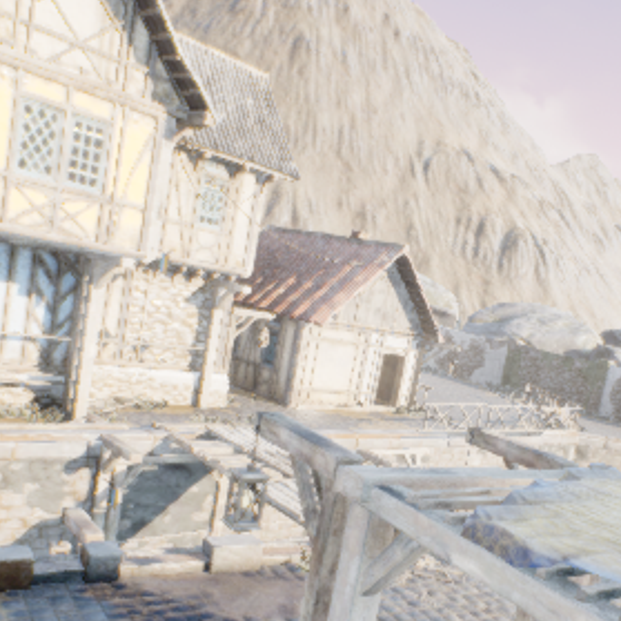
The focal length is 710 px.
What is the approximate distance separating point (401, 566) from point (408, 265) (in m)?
20.9

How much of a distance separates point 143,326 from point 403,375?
10.4 meters

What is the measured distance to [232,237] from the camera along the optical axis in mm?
21180

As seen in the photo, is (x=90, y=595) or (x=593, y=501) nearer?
(x=593, y=501)

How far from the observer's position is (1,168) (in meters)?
14.6

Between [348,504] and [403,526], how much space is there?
3.55 feet

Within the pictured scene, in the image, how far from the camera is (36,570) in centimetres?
911

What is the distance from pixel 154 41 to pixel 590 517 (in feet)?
46.0

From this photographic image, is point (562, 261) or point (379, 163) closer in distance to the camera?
point (562, 261)

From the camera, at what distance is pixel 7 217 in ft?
48.3

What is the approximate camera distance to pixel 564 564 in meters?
3.66

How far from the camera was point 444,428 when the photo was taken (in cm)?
2515

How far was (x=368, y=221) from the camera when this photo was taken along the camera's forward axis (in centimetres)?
7364

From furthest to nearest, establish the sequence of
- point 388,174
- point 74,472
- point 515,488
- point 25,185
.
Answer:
1. point 388,174
2. point 74,472
3. point 25,185
4. point 515,488

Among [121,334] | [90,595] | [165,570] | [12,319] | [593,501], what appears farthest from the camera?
[121,334]

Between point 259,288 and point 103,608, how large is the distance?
1853 cm

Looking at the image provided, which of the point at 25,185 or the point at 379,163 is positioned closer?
the point at 25,185

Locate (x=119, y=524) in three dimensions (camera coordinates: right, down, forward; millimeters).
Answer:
(-4237, 4977, 16764)

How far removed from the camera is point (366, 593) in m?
4.99

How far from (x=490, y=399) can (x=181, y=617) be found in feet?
98.9

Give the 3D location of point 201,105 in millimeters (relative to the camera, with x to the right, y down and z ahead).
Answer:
(-2042, -4056, 16060)

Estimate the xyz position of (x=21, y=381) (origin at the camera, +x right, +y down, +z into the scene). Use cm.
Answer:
(-614, 172, 1696)

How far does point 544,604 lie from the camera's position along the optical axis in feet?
11.3
